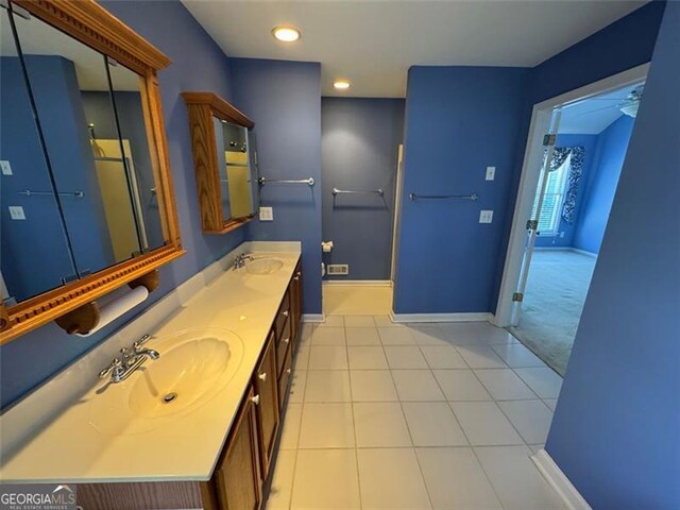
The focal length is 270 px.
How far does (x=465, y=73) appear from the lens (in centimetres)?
235

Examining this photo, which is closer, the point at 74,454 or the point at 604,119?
the point at 74,454

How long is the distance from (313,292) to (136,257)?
1887mm

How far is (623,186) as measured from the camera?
105cm

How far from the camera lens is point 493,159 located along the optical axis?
2.54m

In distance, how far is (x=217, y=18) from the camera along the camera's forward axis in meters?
1.64

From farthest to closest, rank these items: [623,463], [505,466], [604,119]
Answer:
[604,119] → [505,466] → [623,463]

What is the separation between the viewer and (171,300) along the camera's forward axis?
1374 millimetres

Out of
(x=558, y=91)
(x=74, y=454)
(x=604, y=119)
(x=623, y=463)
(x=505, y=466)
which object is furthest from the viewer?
(x=604, y=119)

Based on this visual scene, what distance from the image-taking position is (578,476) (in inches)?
49.9

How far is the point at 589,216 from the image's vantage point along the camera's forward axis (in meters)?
5.76

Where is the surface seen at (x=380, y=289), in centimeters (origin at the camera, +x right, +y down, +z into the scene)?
(58, 49, 382)

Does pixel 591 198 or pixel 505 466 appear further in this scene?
pixel 591 198

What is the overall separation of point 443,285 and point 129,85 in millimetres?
2802

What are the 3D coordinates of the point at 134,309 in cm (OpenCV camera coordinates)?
(-88, 23, 115)

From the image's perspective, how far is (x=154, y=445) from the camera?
69 cm

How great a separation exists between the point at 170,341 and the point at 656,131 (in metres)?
2.00

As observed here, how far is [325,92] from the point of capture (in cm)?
311

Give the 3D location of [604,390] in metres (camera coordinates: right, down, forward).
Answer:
(1.12, 0.58, 1.15)

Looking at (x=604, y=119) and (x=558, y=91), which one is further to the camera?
(x=604, y=119)

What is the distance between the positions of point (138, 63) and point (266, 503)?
1991 mm

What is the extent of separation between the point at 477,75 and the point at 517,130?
613 mm

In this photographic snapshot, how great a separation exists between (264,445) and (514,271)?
2596mm
